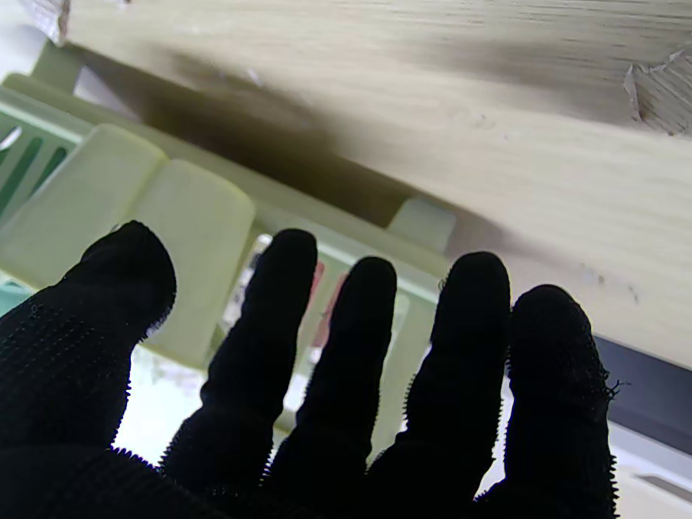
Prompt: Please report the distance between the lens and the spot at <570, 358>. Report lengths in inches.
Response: 4.0 in

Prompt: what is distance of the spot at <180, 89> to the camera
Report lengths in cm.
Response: 29.1 cm

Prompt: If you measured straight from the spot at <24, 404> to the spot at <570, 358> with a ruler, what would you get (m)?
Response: 0.109 m

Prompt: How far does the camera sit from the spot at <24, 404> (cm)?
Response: 5.6 cm

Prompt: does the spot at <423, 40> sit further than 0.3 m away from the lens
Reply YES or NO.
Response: NO

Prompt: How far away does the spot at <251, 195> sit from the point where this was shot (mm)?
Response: 276 mm

